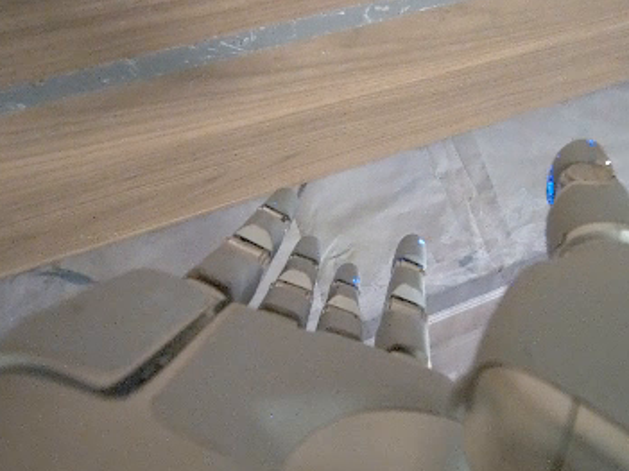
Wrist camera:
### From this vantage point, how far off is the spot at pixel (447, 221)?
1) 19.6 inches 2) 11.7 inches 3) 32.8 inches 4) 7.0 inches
1

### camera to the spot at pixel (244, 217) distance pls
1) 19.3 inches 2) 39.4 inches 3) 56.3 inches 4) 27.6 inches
1

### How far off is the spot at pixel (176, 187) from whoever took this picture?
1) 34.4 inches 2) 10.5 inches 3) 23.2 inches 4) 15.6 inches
4

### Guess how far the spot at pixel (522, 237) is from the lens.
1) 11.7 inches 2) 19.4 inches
2

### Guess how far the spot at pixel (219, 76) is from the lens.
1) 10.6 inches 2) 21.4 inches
1

